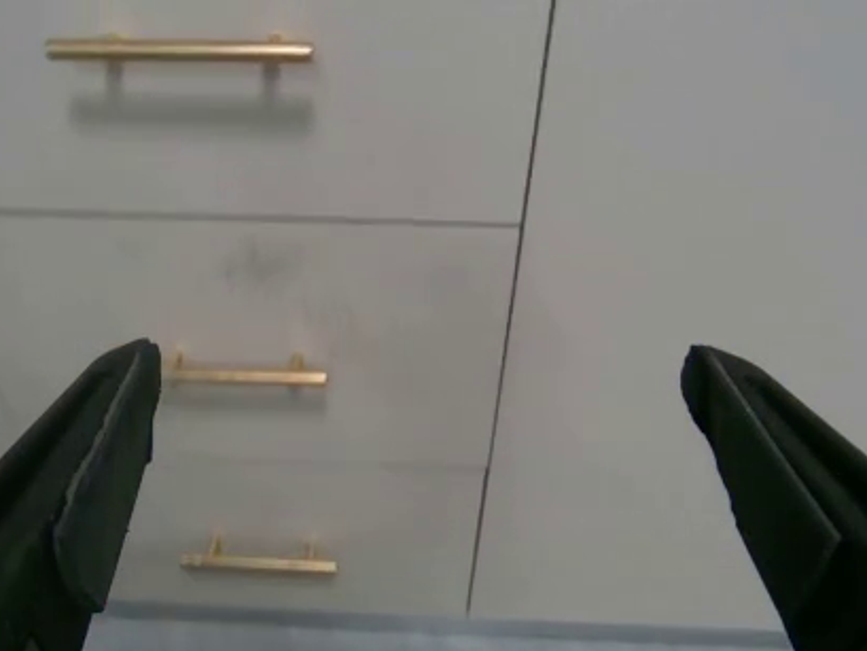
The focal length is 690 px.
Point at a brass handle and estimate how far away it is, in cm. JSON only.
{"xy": [113, 49], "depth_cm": 37.8}
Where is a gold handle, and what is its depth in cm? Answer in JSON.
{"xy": [302, 565], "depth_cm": 70.1}
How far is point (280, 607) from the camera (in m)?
0.791
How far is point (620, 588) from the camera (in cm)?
74.8
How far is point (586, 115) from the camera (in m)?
0.417
